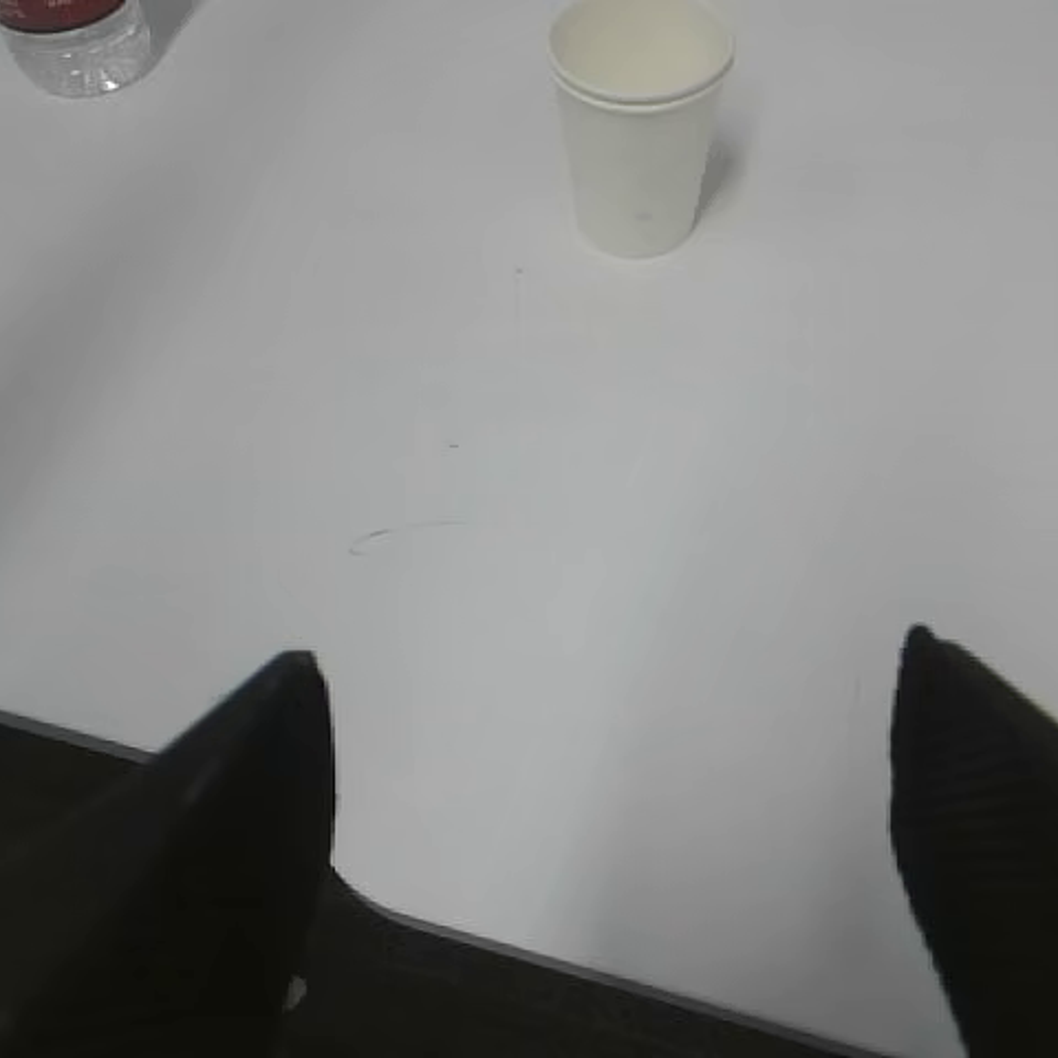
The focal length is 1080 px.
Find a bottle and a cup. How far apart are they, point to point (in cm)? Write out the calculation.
Bottle: pixel (80, 49), depth: about 51.8 cm
Cup: pixel (640, 65), depth: about 45.6 cm
Gap in the image plane: about 26.6 cm
Depth gap = 51.8 - 45.6 = 6.2 cm
Straight-line distance = sqrt(gap in the image plane^2 + depth gap^2) = sqrt(26.6^2 + 6.2^2) = 27.3 cm
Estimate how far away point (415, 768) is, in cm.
34.0
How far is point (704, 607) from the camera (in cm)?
37.3
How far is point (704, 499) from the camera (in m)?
0.399
